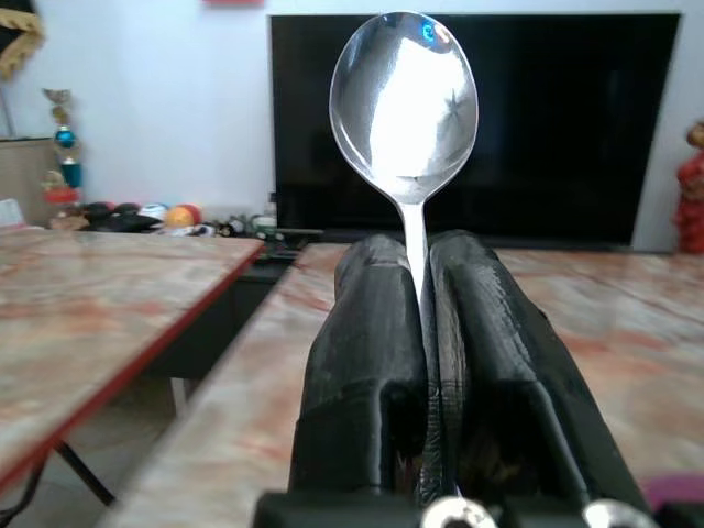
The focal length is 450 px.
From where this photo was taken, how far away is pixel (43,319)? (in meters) 0.573
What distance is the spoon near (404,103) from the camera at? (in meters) 0.118
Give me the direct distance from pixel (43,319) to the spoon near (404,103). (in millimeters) 626
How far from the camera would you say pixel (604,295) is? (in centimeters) 67.1
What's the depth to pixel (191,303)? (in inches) 24.8
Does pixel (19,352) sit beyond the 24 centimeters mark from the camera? yes
